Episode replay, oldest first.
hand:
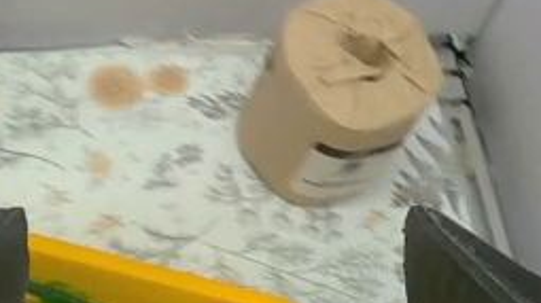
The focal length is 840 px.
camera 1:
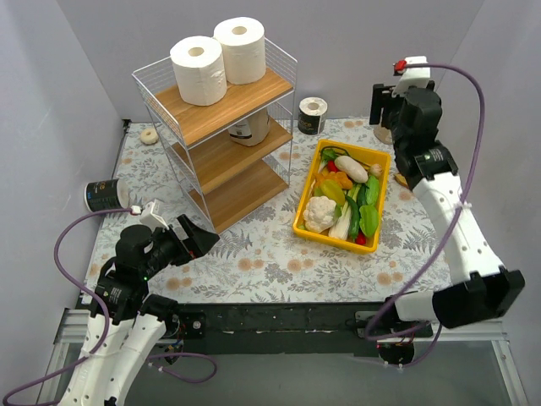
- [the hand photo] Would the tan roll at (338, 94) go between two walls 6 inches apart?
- yes
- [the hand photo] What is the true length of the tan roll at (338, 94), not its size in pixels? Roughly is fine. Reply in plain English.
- About 6 inches.
